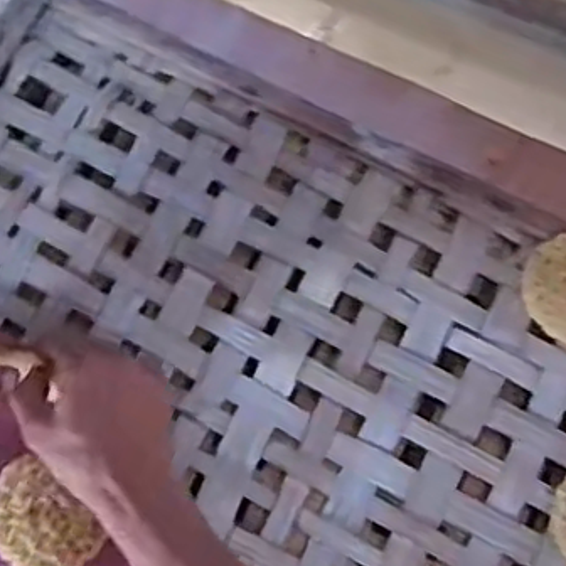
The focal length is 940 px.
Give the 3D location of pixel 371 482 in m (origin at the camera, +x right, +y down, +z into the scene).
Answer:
(0.059, 0.137, 0.656)

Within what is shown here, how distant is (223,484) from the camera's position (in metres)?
0.645

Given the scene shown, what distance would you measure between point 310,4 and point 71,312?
0.375 m

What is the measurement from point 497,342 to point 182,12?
0.385 m

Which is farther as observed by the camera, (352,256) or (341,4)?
(341,4)

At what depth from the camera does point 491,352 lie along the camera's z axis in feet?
2.244

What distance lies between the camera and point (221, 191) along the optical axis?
705mm

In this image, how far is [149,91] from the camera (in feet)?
2.356

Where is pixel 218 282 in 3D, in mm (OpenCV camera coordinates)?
(-48, -1, 687)

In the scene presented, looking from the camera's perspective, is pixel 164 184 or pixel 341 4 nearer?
pixel 164 184

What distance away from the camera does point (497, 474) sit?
664 millimetres

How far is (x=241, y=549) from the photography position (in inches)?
24.77

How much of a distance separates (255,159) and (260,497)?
25.0 centimetres

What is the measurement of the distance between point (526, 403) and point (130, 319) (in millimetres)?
286

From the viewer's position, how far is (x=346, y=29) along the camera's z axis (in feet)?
2.813

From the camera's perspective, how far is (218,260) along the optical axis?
2.265 ft

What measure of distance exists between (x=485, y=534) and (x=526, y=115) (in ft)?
1.281

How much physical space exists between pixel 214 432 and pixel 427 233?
21.5cm

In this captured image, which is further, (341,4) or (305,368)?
(341,4)

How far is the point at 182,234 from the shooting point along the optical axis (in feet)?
2.276

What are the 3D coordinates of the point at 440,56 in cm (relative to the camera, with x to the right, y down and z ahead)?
(13.9, -20.3, 85.1)
